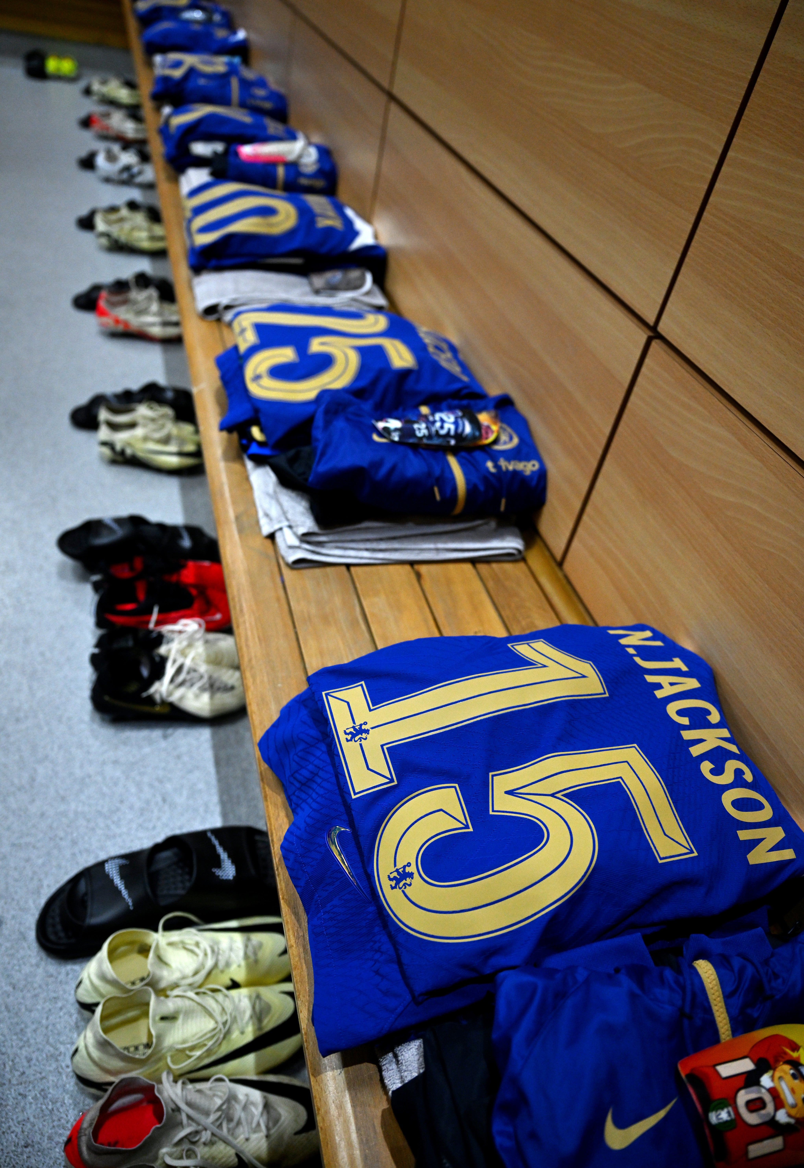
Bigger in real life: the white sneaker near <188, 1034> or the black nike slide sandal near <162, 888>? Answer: black nike slide sandal
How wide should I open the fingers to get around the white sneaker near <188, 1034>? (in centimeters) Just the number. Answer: 10
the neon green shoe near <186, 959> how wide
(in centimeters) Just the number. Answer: 9
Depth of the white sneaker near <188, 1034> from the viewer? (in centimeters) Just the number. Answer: 104
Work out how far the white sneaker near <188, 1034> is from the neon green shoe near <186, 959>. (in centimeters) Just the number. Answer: 8
